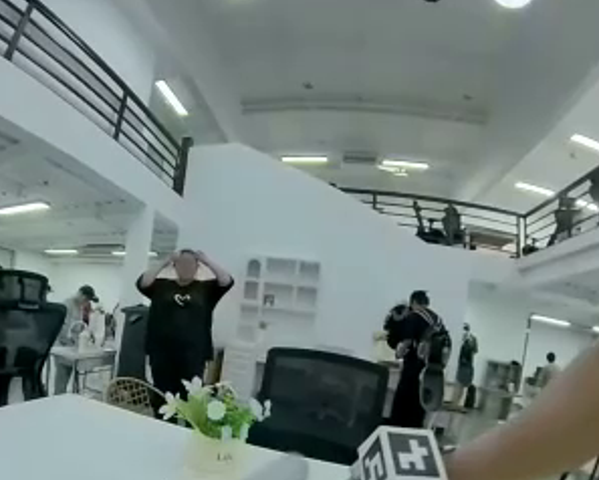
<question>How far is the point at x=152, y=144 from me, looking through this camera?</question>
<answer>393 centimeters.</answer>
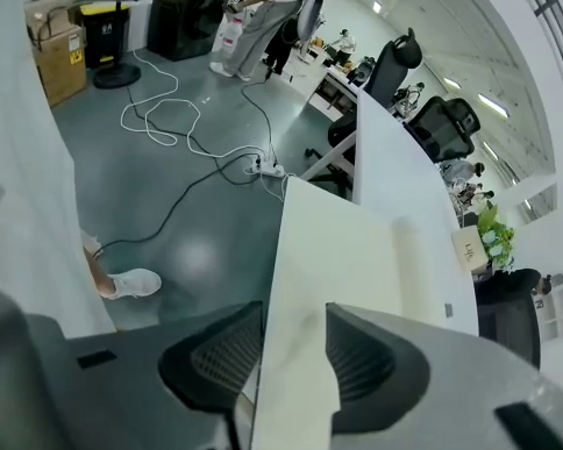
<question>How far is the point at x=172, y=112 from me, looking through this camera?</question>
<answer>98 centimeters.</answer>
